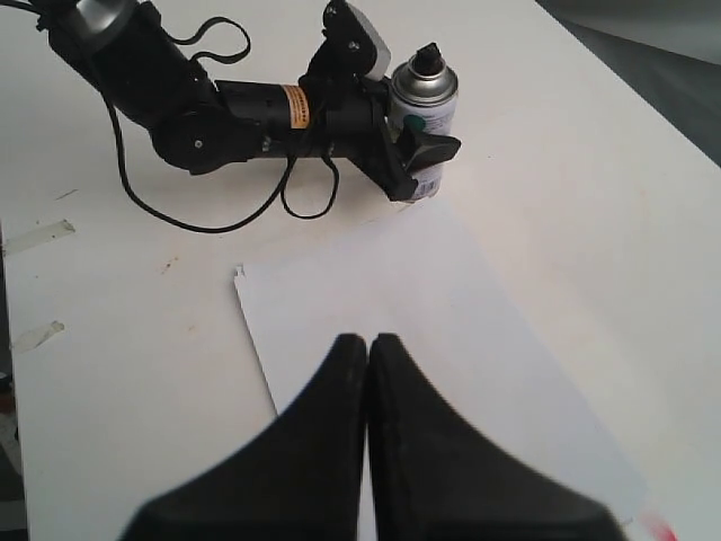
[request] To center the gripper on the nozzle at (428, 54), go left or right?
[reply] Looks like right.
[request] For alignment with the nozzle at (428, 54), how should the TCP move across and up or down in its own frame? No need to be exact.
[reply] Move the gripper 60 millimetres to the right and 63 millimetres up.
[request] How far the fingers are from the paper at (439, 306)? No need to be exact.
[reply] About 381 millimetres.
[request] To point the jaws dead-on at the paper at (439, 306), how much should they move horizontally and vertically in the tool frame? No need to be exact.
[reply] In the end effector's frame, pointing the fingers straight at the paper at (439, 306) calls for a shift of 74 millimetres to the right and 147 millimetres down.
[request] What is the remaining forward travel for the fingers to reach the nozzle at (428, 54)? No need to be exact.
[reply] 388 millimetres ahead.
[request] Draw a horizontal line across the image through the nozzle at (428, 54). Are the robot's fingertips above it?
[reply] No.
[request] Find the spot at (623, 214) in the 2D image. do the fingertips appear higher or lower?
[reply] In the 2D image, the fingertips appear lower than the spot at (623, 214).
